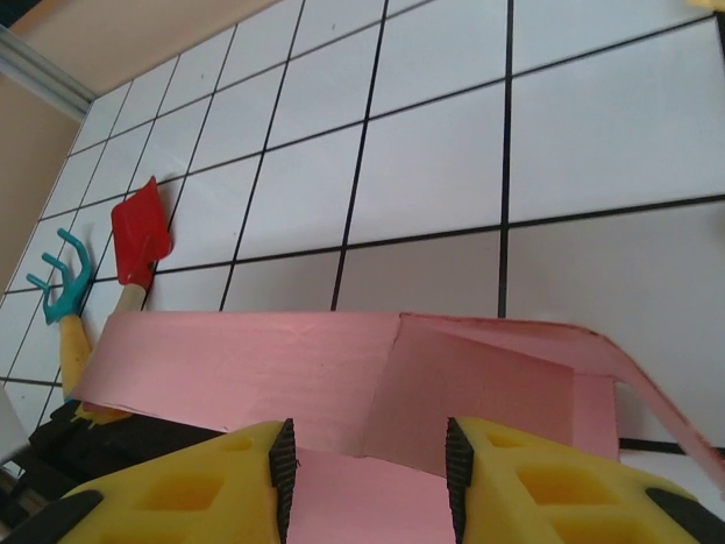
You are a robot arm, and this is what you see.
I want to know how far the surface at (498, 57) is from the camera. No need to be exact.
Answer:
28cm
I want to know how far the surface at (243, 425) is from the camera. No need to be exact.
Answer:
13cm
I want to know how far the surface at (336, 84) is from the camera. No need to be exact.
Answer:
36cm
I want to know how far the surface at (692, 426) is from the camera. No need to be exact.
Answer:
16cm
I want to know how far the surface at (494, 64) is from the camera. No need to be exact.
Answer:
28cm
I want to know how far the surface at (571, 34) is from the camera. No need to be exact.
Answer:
26cm
